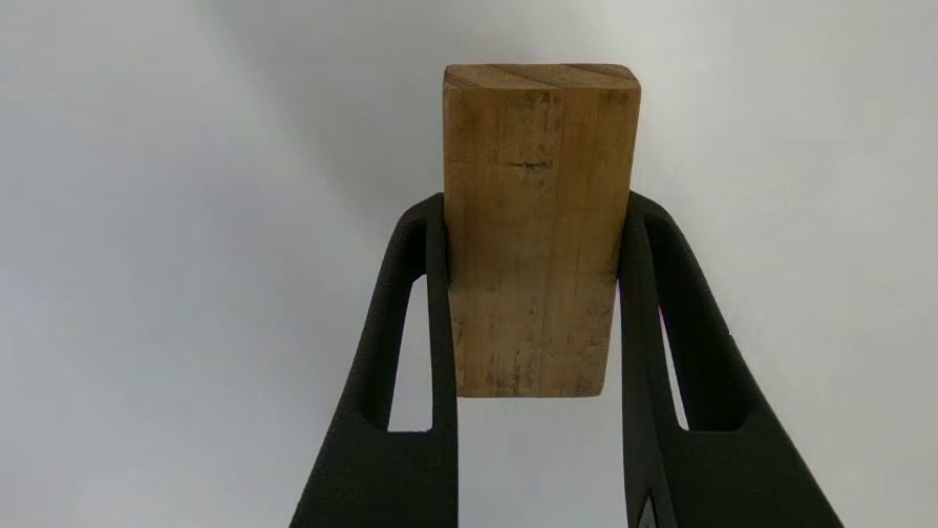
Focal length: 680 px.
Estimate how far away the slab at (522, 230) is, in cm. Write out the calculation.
True size ≈ 3.3 cm
Endpoints: (447, 230), (621, 230)
Apparent size = 621 - 447 = 174 px
Depth = focal length × true size / apparent size = 680 × 3.3 / 174 = 12.9 cm
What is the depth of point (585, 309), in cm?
13.8
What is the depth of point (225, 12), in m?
0.198
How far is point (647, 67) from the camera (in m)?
0.213
